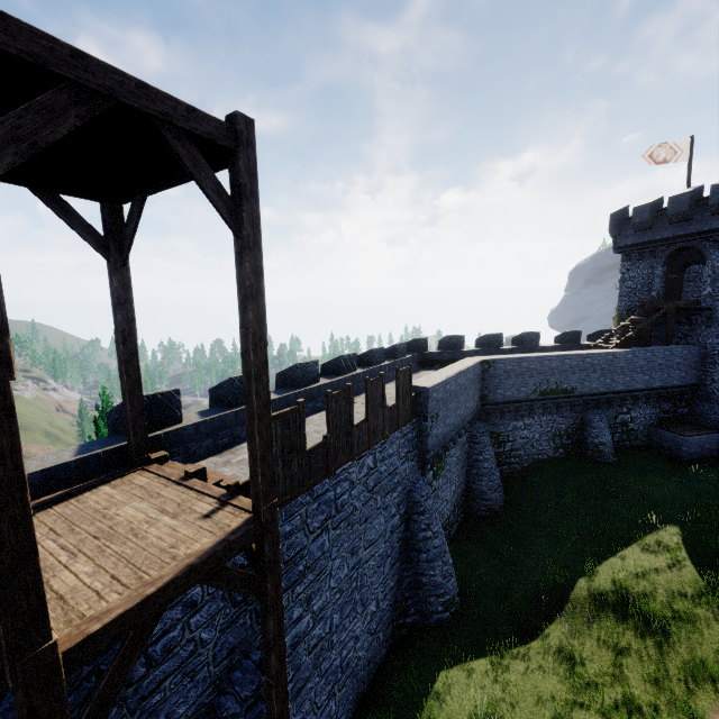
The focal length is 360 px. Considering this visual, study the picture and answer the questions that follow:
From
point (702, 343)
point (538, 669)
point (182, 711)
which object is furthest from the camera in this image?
point (702, 343)

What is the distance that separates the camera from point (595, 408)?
23172 mm

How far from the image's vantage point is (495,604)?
14.0 m

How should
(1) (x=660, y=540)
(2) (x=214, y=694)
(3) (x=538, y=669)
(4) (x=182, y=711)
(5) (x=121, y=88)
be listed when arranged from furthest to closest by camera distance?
(1) (x=660, y=540)
(3) (x=538, y=669)
(2) (x=214, y=694)
(4) (x=182, y=711)
(5) (x=121, y=88)

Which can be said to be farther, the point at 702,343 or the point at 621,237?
the point at 621,237

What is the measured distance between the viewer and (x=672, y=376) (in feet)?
77.9

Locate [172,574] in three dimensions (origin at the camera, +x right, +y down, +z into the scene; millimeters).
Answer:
(-2380, 2737, 4574)

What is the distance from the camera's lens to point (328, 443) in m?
8.98

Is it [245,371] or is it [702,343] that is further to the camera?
[702,343]

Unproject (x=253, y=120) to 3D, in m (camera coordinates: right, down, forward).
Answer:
(-1.52, -3.41, 5.13)

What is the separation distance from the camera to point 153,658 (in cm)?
558

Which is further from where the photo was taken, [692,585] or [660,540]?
[660,540]

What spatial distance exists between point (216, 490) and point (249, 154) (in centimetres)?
570

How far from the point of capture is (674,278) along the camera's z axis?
26.3 meters

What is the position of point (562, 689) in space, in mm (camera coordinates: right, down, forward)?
(5936, 9652, 10523)

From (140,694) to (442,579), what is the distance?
35.4ft

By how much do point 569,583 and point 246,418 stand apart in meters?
15.3

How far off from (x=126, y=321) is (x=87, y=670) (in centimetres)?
572

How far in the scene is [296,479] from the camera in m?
8.12

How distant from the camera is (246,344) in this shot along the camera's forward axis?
17.6 ft

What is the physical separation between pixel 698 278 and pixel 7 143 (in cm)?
4072

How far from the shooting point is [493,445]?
71.8 ft

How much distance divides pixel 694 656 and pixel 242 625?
12.9 metres
